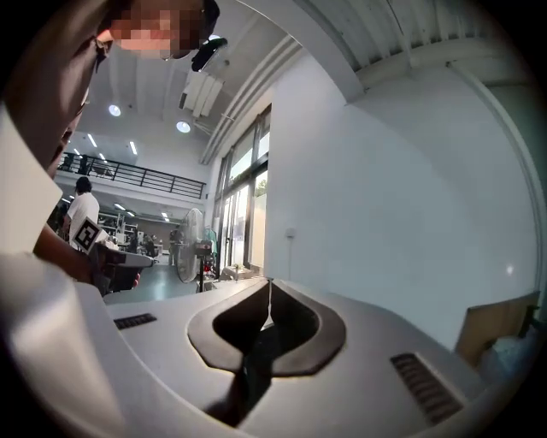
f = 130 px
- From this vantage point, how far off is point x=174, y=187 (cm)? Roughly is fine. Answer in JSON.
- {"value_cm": 455}
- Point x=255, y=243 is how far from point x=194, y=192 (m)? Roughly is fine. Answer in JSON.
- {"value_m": 4.56}
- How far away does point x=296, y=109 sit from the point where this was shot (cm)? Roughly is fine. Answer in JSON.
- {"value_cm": 143}
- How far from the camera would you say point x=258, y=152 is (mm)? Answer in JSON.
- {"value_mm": 2733}
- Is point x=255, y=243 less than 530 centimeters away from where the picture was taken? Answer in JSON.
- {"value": true}
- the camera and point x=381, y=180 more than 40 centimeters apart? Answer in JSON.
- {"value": true}
